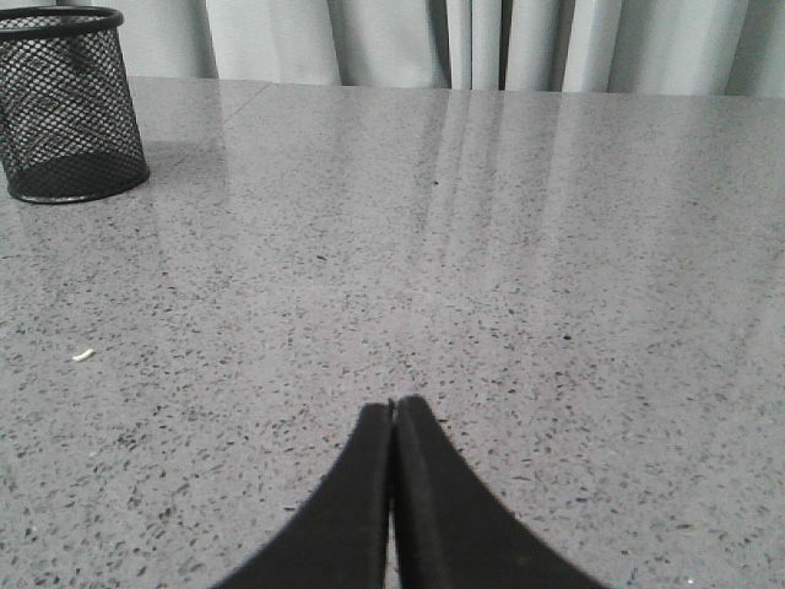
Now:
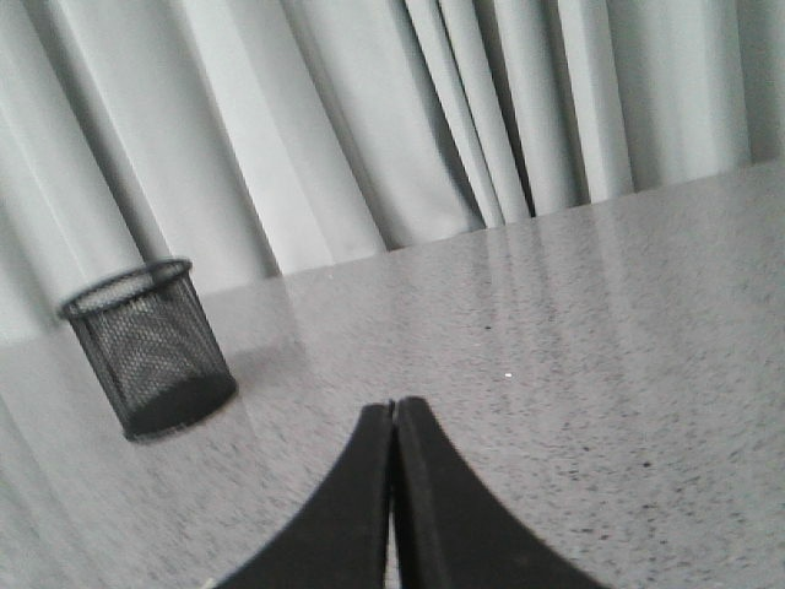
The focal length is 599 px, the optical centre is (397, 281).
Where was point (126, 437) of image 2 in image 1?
[11, 192]
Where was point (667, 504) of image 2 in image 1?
[579, 374]
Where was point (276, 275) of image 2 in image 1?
[213, 77]
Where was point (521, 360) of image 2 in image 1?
[464, 220]
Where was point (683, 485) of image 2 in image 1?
[598, 361]
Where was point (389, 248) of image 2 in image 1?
[344, 82]
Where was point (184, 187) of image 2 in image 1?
out of view
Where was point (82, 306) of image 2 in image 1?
out of view
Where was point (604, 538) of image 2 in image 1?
[512, 391]
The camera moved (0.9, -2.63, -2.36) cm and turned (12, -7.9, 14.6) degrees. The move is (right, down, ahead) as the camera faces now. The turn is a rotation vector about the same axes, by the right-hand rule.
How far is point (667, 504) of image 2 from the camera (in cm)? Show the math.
In image 1: (579, 374)
Lens distortion: small
Without the rotation = (579, 374) rotated by (-12, 7.9, -14.6) degrees = (722, 450)
Shift in x = 722 - 667 = 55 px
Pixels from centre = 722 - 397 = 325 px
Depth = (focal length × move right - pixels from centre × move ahead) / shift = (599 × 0.9 - 325 × (-2.36)) / 55 = (539.1 - (-767)) / 55 = 1306.1 / 55 = 23.7 cm
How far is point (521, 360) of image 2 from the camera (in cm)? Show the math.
In image 1: (464, 220)
Lens distortion: small
Without the rotation = (464, 220) rotated by (-12, 7.9, -14.6) degrees = (547, 319)
Shift in y = 319 - 360 = -41 px
Pixels from centre = 319 - 281 = 38 px
Depth = (focal length × move down - pixels from centre × move ahead) / shift = (599 × (-2.63) - 38 × (-2.36)) / (-41) = (-1575.37 - (-89.68)) / (-41) = -1485.69 / (-41) = 36.2 cm
